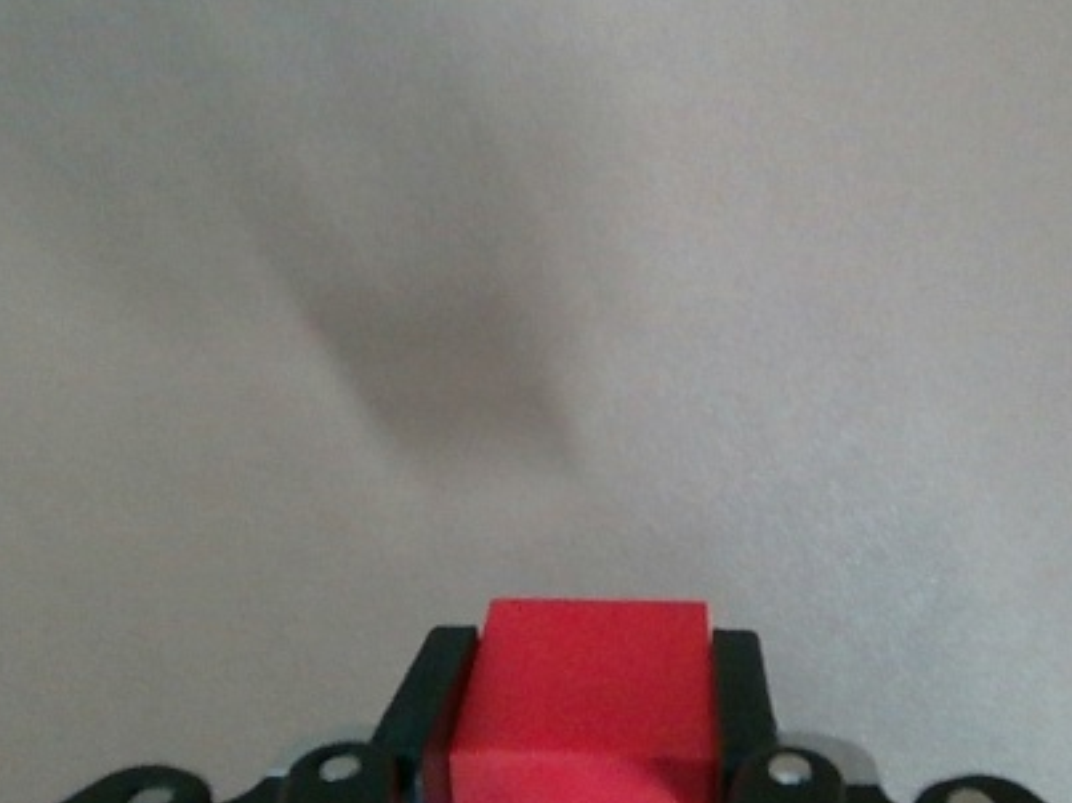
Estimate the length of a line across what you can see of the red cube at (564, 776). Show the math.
Physical size ≈ 3.4 cm
Opposite edges: (450, 776), (716, 776)
Size in pixels = 716 - 450 = 266 px
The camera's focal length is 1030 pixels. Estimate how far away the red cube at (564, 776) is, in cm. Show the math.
Distance = focal length * physical size / size in pixels = 1030 * 3.4 / 266 = 13.2 cm
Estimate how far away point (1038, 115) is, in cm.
21.2
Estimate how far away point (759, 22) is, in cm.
20.6
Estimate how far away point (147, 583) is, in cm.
23.0
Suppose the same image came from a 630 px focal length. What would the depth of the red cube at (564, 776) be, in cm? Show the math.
Distance = focal length * physical size / size in pixels = 630 * 3.4 / 266 = 8.1 cm
